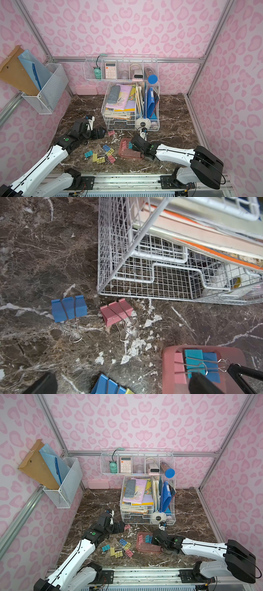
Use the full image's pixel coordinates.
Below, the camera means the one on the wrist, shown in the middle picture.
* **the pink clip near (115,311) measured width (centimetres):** 3.4
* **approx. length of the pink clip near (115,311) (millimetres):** 52
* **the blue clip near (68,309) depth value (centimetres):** 21.5
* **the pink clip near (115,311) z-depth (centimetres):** 23.9
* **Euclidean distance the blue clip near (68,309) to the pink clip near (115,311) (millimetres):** 74
